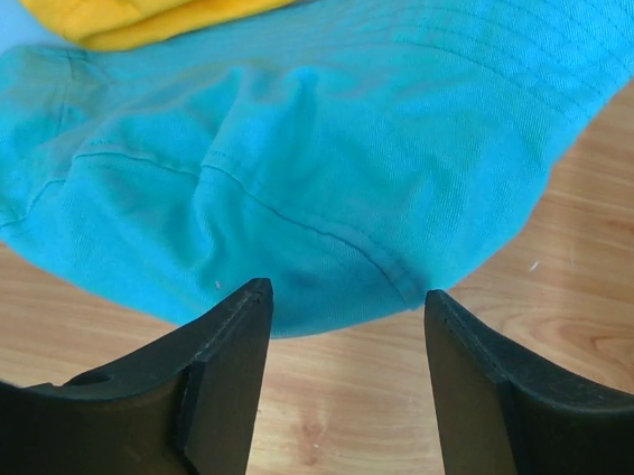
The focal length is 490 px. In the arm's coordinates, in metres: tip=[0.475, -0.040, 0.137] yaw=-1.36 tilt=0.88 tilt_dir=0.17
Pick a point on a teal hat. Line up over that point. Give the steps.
Teal hat: pixel (316, 147)
Going straight down, the gripper lands at: (347, 296)
Offset right in the picture ≈ -0.011 m
Offset up in the picture ≈ 0.048 m
Picture right, in the arm's axes = (cos(yaw), sin(yaw)) = (cos(-1.36), sin(-1.36)) = (0.209, -0.978)
Picture up, in the arm's axes = (-sin(yaw), cos(yaw)) = (0.978, 0.209)
Move = offset right * picture right + offset up * picture up = -0.011 * (0.209, -0.978) + 0.048 * (0.978, 0.209) = (0.045, 0.021) m
New position = tip + move = (0.475, -0.040) + (0.045, 0.021) = (0.520, -0.019) m
Length of the move = sqrt(0.045^2 + 0.021^2) = 0.050 m
Already lined up (within 0.02 m)? 0.050 >= 0.02, so no
